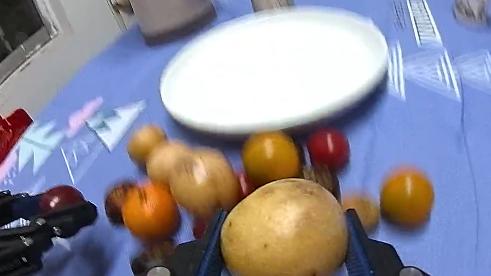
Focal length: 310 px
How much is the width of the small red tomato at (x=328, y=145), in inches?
Approximately 1.2 in
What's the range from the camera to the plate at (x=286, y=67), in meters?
Approximately 0.352 m
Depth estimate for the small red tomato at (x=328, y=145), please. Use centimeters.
Approximately 22.6 cm
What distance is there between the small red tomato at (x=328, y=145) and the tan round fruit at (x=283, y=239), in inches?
Approximately 5.7 in
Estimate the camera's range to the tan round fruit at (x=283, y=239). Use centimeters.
Approximately 8.9 cm
